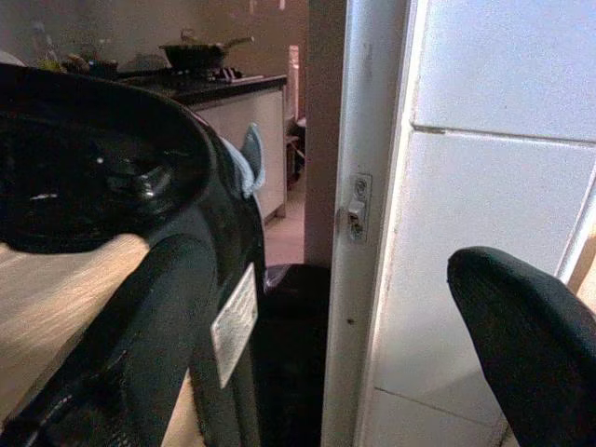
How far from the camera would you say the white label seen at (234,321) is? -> 24.3 cm
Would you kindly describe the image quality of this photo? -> Grainy and somewhat blurry
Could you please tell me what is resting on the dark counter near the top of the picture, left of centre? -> It is a dark pan with a handle.
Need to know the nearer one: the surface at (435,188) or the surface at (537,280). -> The surface at (537,280)
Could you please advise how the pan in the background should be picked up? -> By its handle, keeping it level
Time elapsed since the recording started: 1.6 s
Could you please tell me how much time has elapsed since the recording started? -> 1.6 seconds
